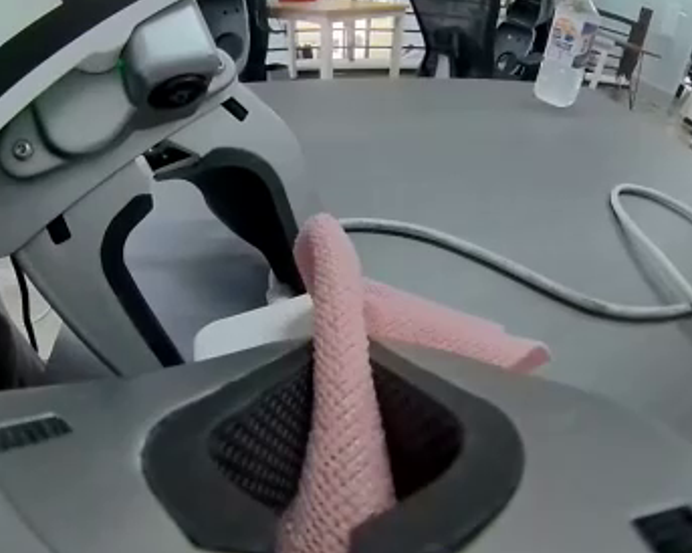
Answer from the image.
<question>I want to know how far point <380, 43> is from the camera. Give it in centimetres. Leave out the unit.</question>
<answer>264.5</answer>
<question>How far does point <487, 83> lie from the point of view of this shot? Give it in centimetres. Leave out the unit.</question>
<answer>43.0</answer>
<question>I want to know how far point <378, 188> is from the camera. Give it in centimetres. Leave out the unit.</question>
<answer>23.8</answer>
<question>hey which is further back, the pink knitted cloth located at <341, 418> or point <384, 196></question>
<answer>point <384, 196></answer>
<question>For point <237, 85> and point <140, 116>, which is farther from the camera?</question>
<answer>point <237, 85></answer>
